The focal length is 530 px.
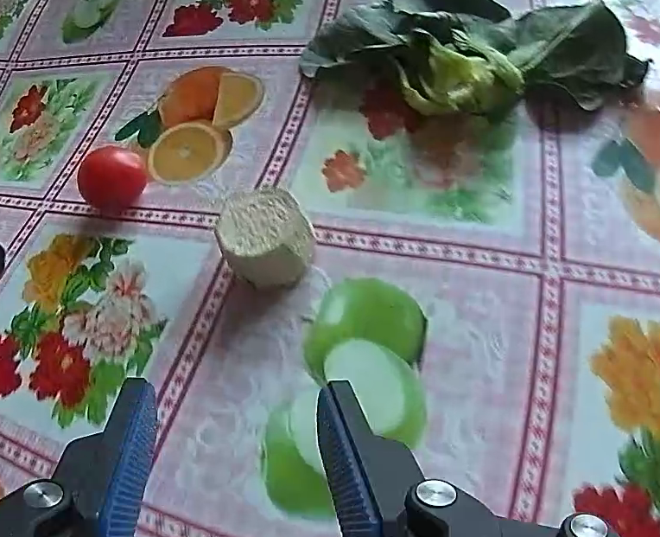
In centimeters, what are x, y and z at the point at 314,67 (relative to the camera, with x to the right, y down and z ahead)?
(-0.6, -10.8, 27.3)

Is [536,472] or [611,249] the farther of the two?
[611,249]

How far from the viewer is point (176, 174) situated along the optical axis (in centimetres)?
25.2

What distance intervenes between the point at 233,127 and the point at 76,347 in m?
0.136

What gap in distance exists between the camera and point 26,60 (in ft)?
1.112

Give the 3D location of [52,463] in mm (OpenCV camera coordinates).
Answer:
(-99, 73, 167)

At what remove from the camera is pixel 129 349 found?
194mm

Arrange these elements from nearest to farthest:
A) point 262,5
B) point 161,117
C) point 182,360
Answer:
point 182,360, point 161,117, point 262,5

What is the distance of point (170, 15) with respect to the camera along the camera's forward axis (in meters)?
0.321

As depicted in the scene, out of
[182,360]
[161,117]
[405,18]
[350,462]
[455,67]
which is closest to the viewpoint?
[350,462]

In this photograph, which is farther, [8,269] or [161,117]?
[161,117]

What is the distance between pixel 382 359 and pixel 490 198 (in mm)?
83

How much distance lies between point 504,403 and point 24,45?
411 millimetres

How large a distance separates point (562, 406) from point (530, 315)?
0.036 metres

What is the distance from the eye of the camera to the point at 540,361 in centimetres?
17.0

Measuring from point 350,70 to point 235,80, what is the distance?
6.6 cm

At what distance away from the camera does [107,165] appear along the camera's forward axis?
0.226 meters

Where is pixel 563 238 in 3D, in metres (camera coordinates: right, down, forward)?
(0.093, -0.011, 0.197)

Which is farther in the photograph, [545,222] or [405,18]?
[405,18]

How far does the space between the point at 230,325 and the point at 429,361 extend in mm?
75

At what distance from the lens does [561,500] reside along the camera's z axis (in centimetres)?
14.2

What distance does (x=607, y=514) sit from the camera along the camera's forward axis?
0.446ft

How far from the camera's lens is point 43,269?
228 millimetres
